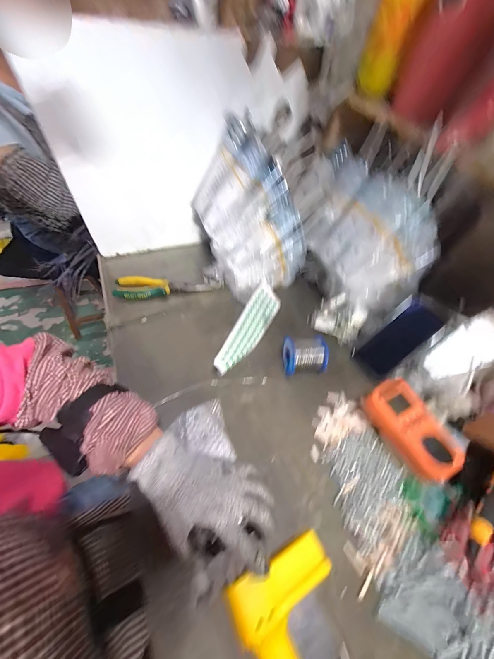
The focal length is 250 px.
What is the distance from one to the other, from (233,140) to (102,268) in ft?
1.24

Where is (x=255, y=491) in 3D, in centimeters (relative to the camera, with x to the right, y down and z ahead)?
(1.0, 18.6, 28.6)

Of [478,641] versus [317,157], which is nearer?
[478,641]

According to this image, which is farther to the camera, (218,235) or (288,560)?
(218,235)

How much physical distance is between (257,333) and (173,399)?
0.19m

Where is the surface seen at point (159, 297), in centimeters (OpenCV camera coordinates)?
(-18.1, -6.7, 51.9)

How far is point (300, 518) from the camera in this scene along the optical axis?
33.4 cm

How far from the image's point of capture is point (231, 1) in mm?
676

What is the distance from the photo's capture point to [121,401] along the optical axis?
315 mm

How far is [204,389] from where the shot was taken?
1.369ft

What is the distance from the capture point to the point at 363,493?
348 millimetres

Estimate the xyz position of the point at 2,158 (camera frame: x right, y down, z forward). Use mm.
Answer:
(-550, -384, 559)

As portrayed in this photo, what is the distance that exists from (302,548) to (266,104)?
71.6 cm

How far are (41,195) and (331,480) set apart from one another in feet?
2.87

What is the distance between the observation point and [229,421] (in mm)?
400

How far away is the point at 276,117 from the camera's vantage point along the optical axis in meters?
0.49

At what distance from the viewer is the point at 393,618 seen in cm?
28.4

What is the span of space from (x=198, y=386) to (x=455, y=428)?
41.2cm

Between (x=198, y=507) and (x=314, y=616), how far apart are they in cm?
18.8

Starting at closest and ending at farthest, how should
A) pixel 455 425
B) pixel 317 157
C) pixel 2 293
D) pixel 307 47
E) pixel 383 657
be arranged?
pixel 383 657, pixel 455 425, pixel 307 47, pixel 317 157, pixel 2 293

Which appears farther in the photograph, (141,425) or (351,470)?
(351,470)

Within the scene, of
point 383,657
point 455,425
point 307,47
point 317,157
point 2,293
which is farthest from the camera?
point 2,293

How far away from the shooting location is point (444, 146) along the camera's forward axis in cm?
34.0
